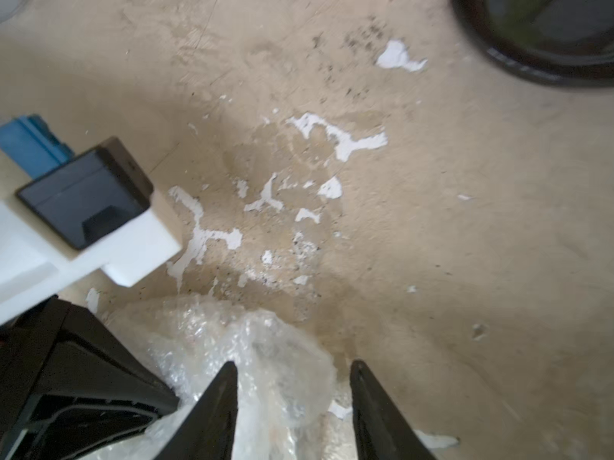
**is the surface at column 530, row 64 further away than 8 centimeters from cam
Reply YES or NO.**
YES

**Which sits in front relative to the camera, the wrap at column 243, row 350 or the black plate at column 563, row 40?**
The wrap.

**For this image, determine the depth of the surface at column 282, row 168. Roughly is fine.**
Maybe 18 centimeters.

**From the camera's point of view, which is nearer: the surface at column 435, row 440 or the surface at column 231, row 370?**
That's the surface at column 231, row 370.

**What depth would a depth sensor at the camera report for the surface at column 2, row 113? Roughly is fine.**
That's 24 centimeters.

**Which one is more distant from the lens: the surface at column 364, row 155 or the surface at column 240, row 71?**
The more distant is the surface at column 240, row 71.

